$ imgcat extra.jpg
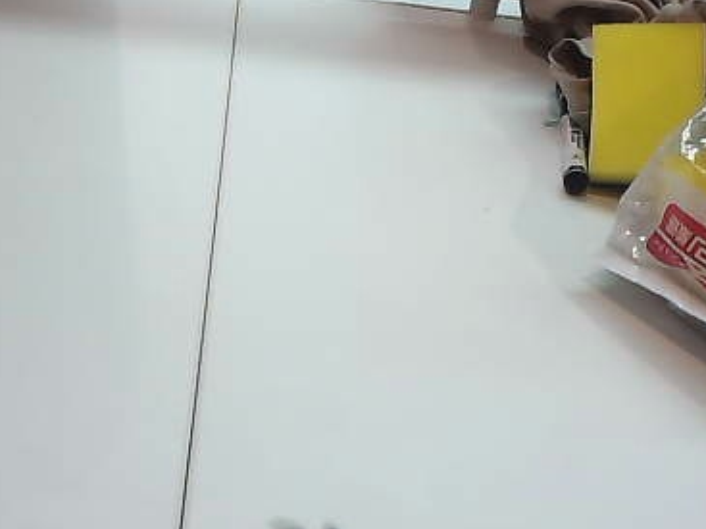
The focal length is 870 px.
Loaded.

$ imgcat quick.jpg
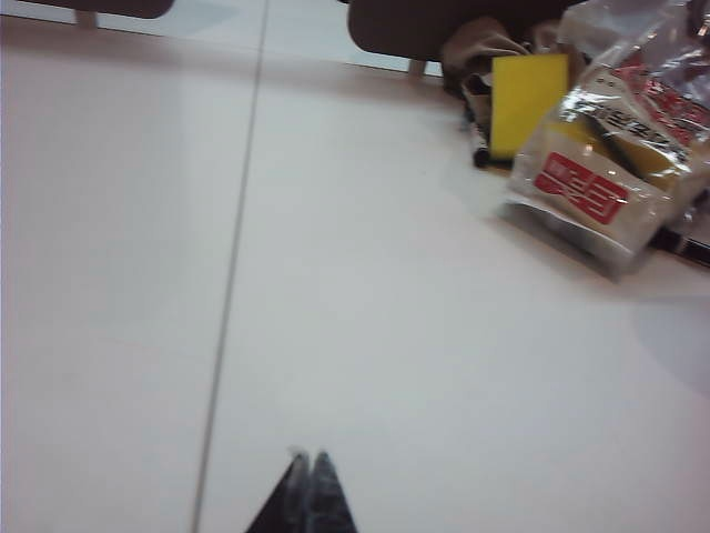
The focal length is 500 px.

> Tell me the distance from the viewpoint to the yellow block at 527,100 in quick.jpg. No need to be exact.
About 0.48 m.
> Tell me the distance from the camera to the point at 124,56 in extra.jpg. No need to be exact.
About 0.58 m.
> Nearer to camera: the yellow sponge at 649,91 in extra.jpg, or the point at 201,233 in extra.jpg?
The point at 201,233 in extra.jpg.
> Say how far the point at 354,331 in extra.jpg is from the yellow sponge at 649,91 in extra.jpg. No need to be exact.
About 0.25 m.
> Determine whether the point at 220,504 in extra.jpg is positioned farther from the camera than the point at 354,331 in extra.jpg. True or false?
False.
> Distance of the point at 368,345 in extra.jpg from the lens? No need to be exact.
About 0.41 m.
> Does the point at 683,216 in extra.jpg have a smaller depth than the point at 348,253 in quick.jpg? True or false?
False.
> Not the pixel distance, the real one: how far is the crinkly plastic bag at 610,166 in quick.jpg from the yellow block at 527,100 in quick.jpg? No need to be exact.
About 0.15 m.
